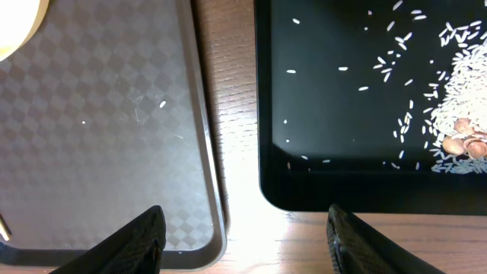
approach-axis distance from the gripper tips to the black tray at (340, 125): 111 millimeters
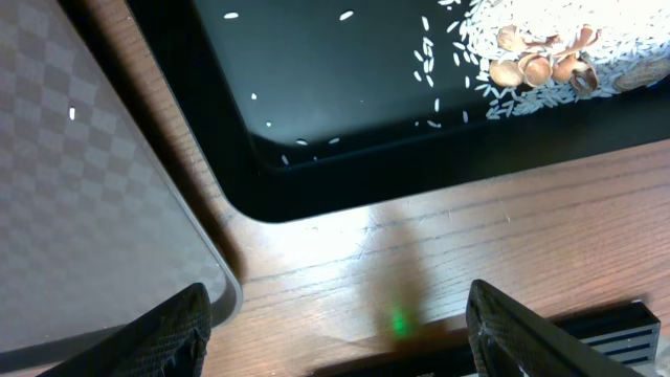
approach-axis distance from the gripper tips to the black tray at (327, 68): 113 millimeters
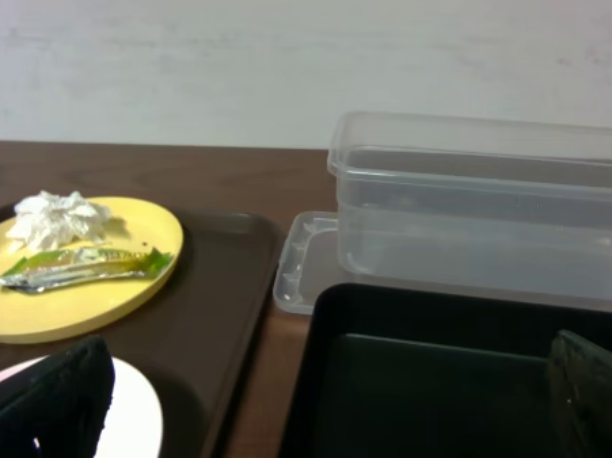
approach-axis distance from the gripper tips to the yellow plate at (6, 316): 188 millimeters
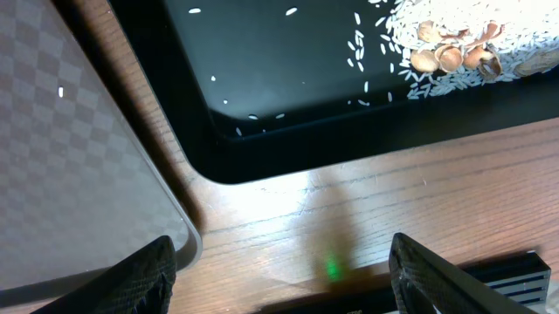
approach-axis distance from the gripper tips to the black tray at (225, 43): 111 millimeters
